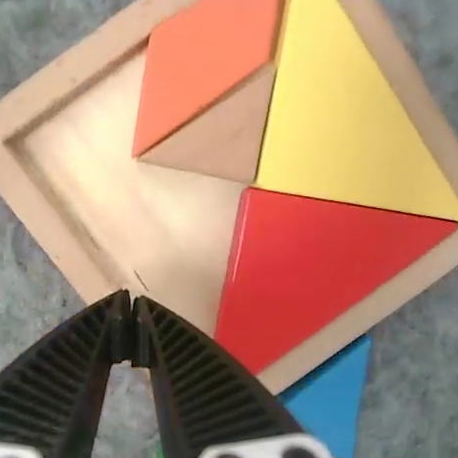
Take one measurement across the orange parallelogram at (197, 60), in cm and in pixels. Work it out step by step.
Real span ≈ 2.7 cm
Opposite edges: (167, 20), (222, 95)
Span in pixels = √((222 - 167)² + (95 - 20)²) = 93 px
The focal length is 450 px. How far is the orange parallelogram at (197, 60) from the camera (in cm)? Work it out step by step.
Depth = focal length · real span / span in pixels = 450 · 2.7 / 93 = 13.1 cm
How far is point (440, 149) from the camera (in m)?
0.140
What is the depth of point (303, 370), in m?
0.144
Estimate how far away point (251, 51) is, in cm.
13.3
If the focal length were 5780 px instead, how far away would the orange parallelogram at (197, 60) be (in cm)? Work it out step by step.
Depth = focal length · real span / span in pixels = 5780 · 2.7 / 93 = 167.8 cm
